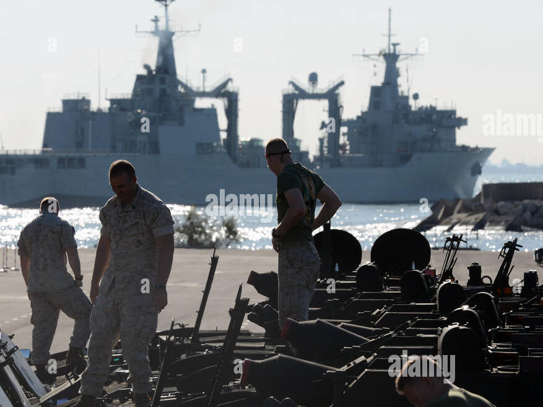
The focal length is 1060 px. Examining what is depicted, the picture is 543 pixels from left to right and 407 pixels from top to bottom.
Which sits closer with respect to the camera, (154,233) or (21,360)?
(154,233)

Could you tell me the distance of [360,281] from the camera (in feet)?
36.7

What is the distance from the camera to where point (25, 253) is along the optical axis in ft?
36.0

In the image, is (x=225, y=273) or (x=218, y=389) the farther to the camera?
(x=225, y=273)

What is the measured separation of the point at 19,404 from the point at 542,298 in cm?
530

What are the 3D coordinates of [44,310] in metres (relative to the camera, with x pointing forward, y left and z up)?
(10.94, 2.36, -1.11)

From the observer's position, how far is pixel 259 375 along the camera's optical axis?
22.4 ft

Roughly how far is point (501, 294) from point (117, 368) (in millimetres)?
4464

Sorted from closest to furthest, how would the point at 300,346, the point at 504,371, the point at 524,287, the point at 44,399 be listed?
the point at 504,371 → the point at 300,346 → the point at 44,399 → the point at 524,287

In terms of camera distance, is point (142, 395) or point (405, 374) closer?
point (405, 374)

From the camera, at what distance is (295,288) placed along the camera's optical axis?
8.56m

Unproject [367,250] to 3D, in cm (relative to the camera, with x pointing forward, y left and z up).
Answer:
(4971, -447, -218)

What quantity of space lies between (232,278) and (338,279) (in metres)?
18.1

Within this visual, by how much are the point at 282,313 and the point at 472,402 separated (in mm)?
4122

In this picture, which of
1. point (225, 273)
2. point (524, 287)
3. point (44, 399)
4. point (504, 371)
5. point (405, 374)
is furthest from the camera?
point (225, 273)

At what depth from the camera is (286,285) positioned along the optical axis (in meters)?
8.55

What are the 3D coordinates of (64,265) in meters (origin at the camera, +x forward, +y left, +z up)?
(11.39, 2.23, -0.67)

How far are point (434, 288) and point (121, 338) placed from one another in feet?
15.6

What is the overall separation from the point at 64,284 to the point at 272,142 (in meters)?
3.64

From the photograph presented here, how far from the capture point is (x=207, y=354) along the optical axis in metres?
9.00

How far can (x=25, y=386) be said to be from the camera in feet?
32.9

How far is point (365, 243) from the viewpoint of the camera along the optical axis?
76.4 m

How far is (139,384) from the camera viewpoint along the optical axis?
8053 mm
